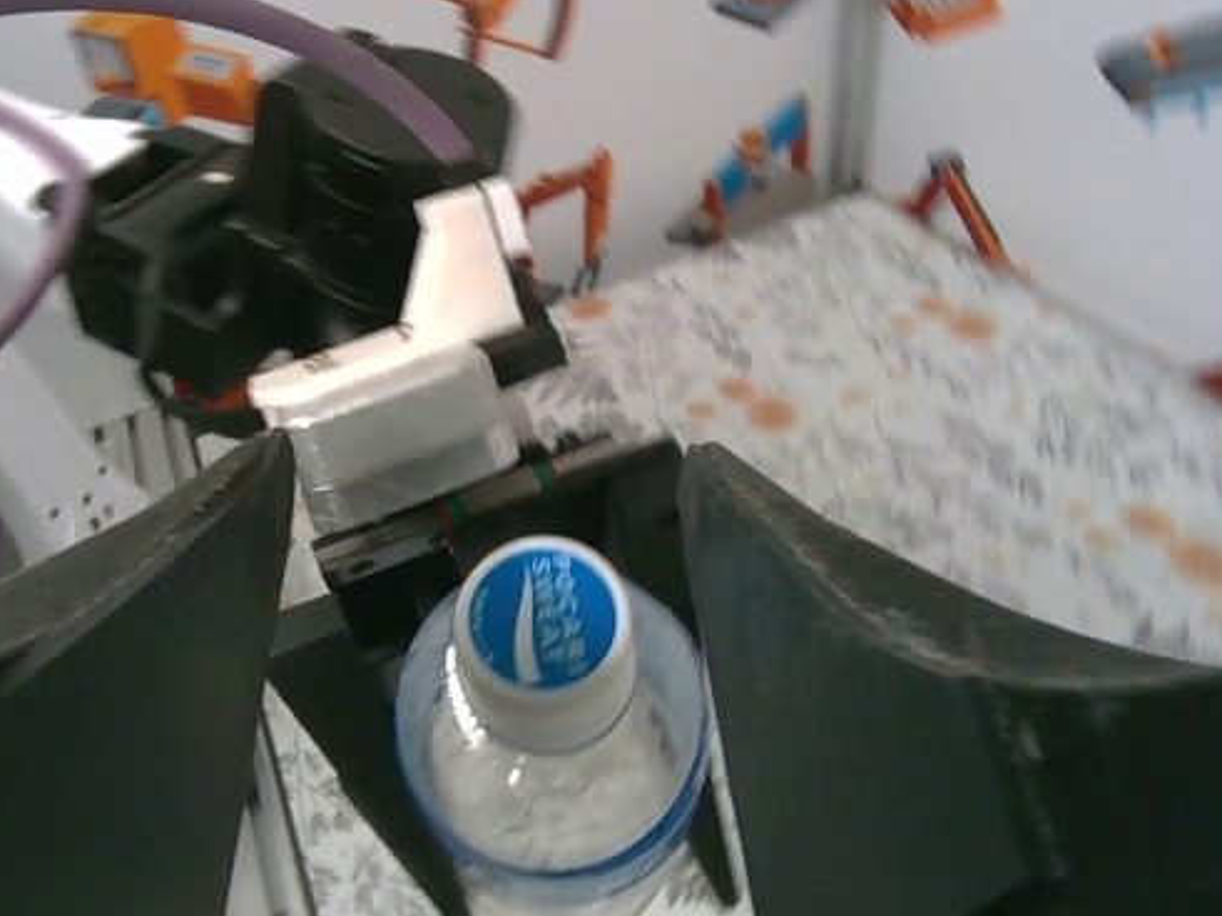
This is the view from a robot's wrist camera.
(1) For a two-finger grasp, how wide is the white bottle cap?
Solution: 29 mm.
